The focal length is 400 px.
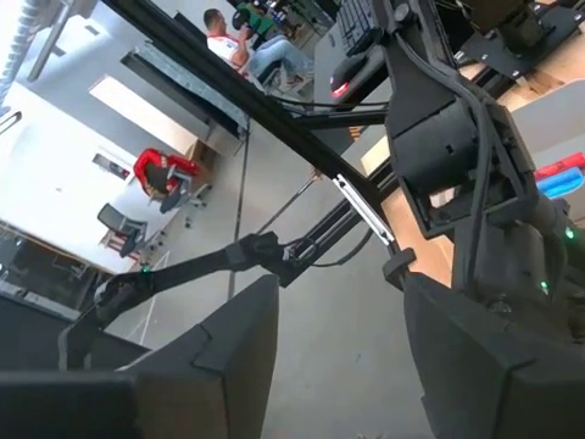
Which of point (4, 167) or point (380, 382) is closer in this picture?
point (380, 382)

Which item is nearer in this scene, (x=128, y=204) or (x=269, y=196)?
(x=269, y=196)

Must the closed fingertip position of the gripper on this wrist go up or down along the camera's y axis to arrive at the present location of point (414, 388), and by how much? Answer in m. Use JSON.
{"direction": "down", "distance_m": 0.619}

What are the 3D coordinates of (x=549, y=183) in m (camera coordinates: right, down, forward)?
(0.310, -0.043, 0.462)

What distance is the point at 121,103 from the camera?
5.282 m

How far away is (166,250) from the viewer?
16.889ft

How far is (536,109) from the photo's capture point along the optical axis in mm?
478

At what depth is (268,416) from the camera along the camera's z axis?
6.766 ft

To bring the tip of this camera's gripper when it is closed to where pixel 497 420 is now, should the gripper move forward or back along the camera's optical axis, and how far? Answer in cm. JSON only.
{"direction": "back", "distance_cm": 4.6}

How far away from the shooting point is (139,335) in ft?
13.634

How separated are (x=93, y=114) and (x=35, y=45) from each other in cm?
92.5

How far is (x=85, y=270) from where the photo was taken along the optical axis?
5.054 metres

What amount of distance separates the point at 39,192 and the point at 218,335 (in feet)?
18.901

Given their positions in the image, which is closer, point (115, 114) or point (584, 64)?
point (584, 64)

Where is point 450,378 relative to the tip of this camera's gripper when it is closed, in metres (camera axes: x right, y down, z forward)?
(0.017, 0.013, -0.030)

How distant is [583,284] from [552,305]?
0.049m

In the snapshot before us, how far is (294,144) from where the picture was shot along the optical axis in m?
0.669

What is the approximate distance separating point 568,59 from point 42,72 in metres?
5.748

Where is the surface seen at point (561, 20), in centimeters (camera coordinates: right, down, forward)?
(41.9, -31.1, 59.5)

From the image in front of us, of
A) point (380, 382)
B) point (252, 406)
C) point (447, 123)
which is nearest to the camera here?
point (252, 406)

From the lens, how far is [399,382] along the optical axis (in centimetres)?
153.9

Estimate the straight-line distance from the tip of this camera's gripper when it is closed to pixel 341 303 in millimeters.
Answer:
2040

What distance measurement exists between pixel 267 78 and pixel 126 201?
253.5 centimetres

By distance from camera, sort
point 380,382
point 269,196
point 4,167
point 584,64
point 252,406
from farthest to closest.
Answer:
point 4,167 > point 269,196 > point 380,382 > point 584,64 > point 252,406

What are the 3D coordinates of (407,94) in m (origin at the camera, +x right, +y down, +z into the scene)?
(0.084, -0.091, 0.286)

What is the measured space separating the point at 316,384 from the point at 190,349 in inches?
79.03

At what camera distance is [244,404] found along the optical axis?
6.8 centimetres
